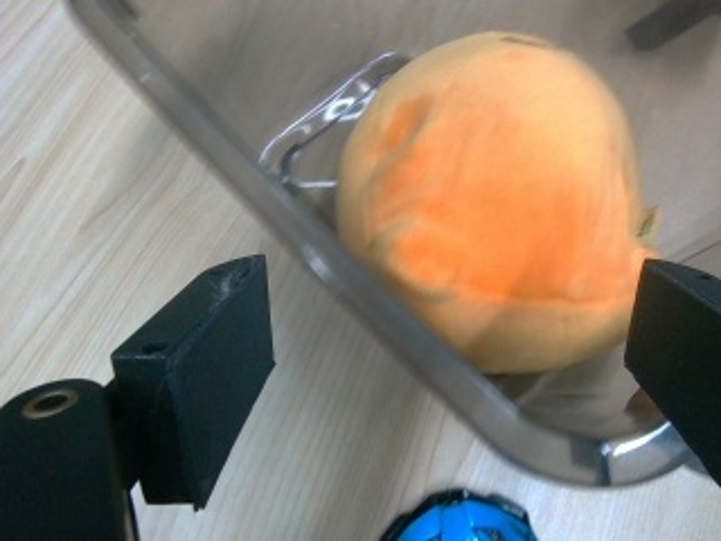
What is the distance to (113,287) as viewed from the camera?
0.884 feet

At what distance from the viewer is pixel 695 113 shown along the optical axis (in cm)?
26.6

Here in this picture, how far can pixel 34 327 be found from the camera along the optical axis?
0.267 meters

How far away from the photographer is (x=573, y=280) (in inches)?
5.46

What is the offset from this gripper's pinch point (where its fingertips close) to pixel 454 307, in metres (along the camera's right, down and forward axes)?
(0.007, 0.003, 0.029)

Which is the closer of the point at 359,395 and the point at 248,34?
the point at 359,395

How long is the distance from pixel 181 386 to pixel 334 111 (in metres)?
0.246

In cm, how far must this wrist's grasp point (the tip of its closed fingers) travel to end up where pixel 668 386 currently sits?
4.8

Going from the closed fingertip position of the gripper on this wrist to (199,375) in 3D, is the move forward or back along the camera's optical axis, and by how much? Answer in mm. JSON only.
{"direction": "back", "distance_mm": 36}

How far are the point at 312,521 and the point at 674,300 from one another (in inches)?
7.65

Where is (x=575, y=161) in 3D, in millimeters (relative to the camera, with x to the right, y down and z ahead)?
(66, -34, 145)

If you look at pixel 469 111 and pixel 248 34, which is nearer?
pixel 469 111

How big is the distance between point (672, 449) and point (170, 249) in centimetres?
24.9

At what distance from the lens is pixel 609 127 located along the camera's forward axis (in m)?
0.152

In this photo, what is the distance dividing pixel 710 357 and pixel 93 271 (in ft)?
0.924

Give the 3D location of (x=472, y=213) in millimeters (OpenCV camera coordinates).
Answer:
(34, -17, 146)

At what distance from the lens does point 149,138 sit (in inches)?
11.68

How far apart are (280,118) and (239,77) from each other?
0.040m

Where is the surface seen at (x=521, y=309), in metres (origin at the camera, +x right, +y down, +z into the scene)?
(0.047, 0.012, 0.140)

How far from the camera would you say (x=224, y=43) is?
31.4 centimetres

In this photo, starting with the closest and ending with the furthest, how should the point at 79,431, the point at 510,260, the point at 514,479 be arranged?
the point at 79,431, the point at 510,260, the point at 514,479

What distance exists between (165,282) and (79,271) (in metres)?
0.048

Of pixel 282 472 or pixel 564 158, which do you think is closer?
pixel 564 158

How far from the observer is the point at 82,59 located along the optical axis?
32.0cm

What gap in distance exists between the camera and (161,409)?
0.229 feet

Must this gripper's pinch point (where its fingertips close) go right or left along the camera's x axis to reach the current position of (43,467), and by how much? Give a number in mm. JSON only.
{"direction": "left", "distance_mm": 55}

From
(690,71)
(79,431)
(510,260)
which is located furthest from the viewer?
(690,71)
